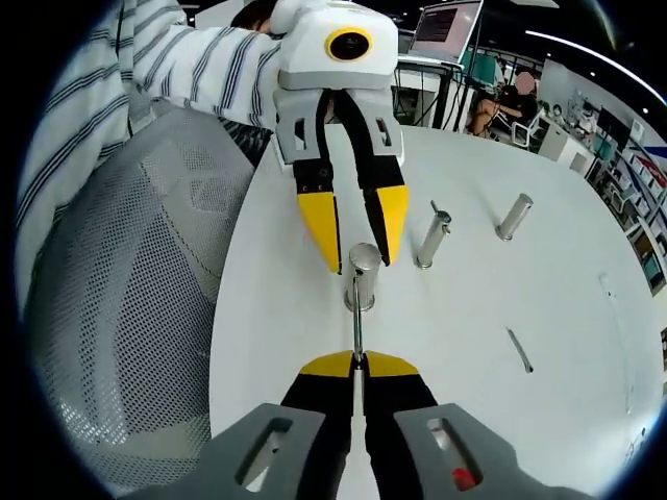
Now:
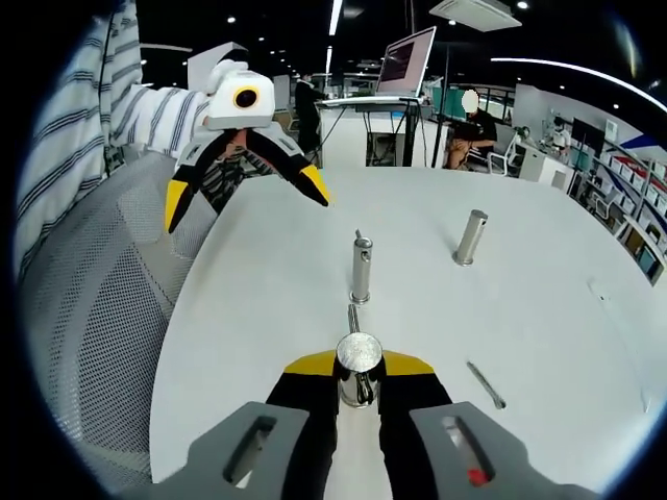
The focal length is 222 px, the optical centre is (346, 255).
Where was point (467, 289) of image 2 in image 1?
[508, 263]
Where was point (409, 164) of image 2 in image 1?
[438, 125]
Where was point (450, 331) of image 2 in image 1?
[496, 301]
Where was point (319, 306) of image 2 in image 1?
[386, 270]
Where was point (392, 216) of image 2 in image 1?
[440, 181]
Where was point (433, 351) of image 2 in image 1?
[483, 318]
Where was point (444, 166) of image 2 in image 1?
[466, 127]
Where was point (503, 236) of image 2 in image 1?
[535, 217]
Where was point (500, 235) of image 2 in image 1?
[533, 215]
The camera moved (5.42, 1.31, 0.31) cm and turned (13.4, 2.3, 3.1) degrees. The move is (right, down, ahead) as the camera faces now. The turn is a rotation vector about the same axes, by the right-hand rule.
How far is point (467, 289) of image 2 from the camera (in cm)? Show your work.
Match in image 1: (508, 263)
Lens distortion: too large to triangulate
Estimated depth ≈ 20.3 cm
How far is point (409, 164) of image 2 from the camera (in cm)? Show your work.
Match in image 1: (438, 125)
Lens distortion: too large to triangulate
Estimated depth ≈ 75.2 cm
